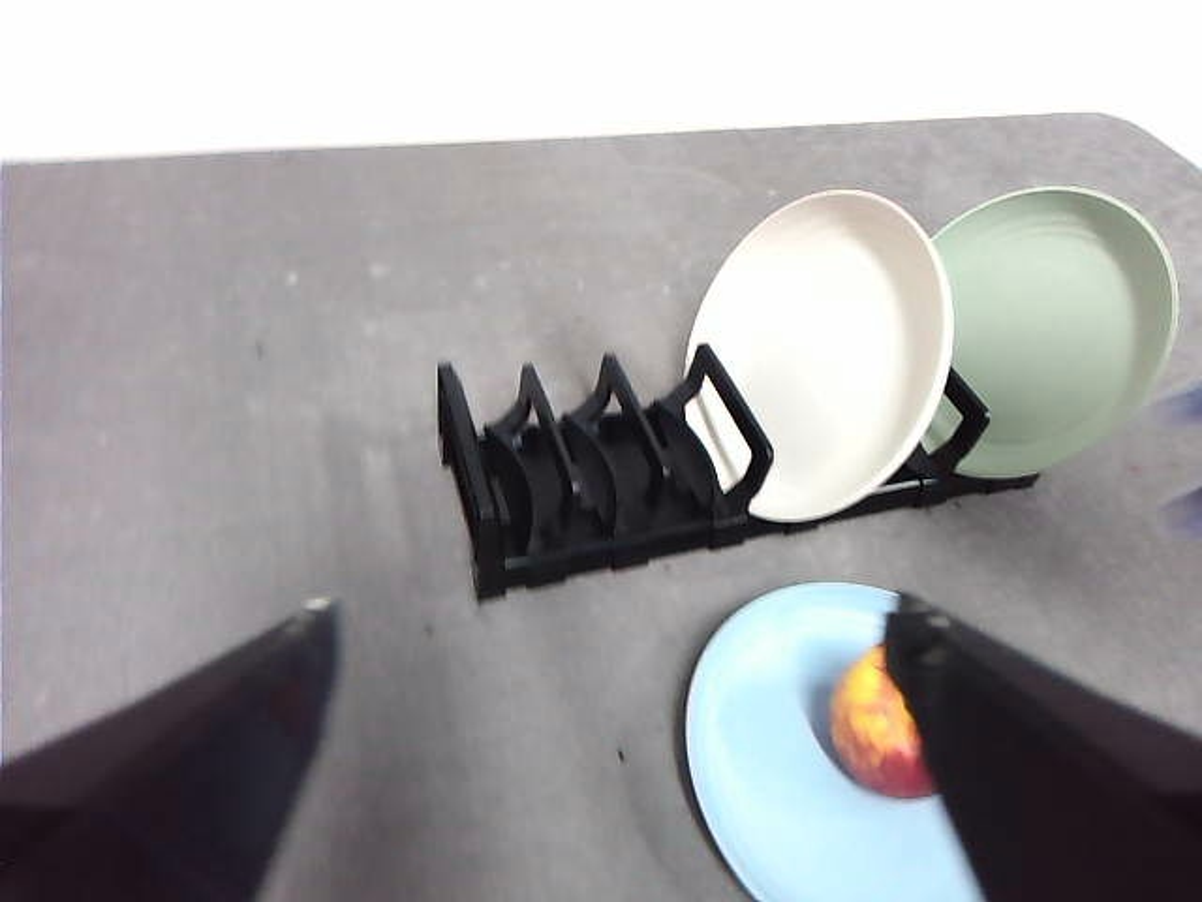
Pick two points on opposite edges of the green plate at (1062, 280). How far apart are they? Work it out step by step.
True size: about 17.8 cm
Opposite edges: (1048, 189), (1074, 451)
Apparent size = sqrt((1074 - 1048)^2 + (451 - 189)^2) = 263 px
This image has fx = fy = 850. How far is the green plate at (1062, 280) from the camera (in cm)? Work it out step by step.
Distance = focal length * true size / apparent size = 850 * 17.8 / 263 = 57.5 cm
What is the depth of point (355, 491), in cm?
53.1
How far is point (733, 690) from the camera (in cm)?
45.8
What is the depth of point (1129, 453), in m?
0.643
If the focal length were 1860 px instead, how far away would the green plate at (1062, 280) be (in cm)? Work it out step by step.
Distance = focal length * true size / apparent size = 1860 * 17.8 / 263 = 125.9 cm
